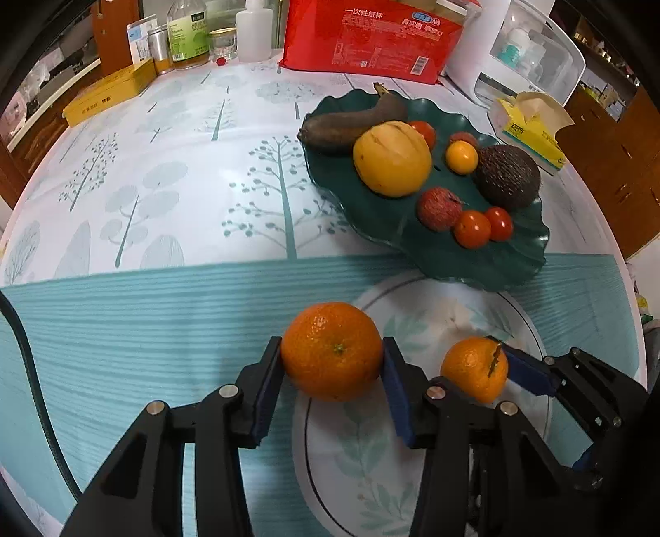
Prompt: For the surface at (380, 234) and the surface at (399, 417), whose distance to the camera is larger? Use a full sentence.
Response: For the surface at (380, 234) versus the surface at (399, 417), the deeper object is the surface at (380, 234).

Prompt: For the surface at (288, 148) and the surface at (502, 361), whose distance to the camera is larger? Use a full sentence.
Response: For the surface at (288, 148) versus the surface at (502, 361), the deeper object is the surface at (288, 148).

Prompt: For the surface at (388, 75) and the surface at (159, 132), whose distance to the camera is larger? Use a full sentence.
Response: For the surface at (388, 75) versus the surface at (159, 132), the deeper object is the surface at (388, 75).

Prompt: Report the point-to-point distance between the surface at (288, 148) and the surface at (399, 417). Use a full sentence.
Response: The surface at (399, 417) lies at a distance from the surface at (288, 148) of about 20.3 centimetres.

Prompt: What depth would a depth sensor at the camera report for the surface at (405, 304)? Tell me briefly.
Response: The surface at (405, 304) sits 14.6 centimetres from the camera.

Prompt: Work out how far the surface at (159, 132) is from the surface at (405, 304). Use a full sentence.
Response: The straight-line distance between the surface at (159, 132) and the surface at (405, 304) is 28.6 centimetres.

